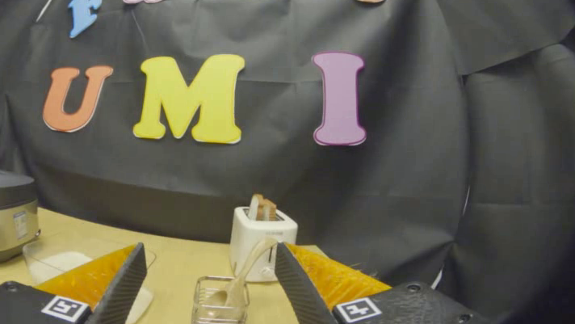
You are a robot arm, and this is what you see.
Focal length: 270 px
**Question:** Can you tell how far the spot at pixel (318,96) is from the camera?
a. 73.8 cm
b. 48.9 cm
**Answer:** a.

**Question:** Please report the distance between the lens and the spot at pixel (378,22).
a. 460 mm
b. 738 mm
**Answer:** b.

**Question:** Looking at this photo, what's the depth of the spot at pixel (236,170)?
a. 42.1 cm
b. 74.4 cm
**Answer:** b.

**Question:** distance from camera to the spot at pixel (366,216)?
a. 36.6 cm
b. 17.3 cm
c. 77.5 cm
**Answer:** c.

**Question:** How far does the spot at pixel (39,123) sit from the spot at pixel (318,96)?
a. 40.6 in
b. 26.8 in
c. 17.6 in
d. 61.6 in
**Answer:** a.

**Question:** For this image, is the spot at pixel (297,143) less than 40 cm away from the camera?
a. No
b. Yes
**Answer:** a.

